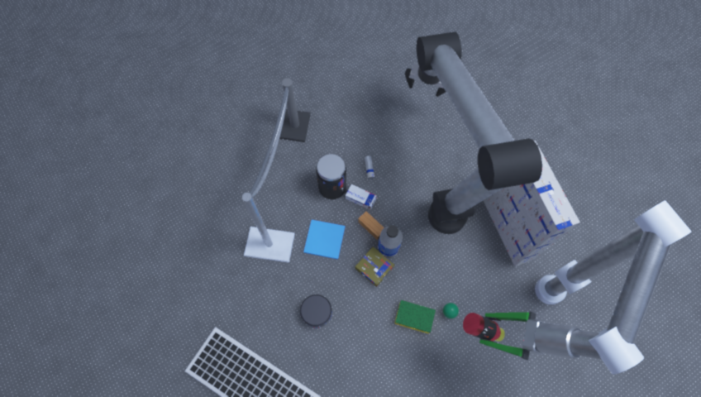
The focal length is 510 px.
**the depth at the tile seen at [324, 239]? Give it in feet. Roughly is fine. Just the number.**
5

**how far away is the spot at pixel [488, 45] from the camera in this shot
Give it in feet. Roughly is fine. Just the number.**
6

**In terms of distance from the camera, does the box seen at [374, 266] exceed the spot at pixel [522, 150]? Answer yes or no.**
yes

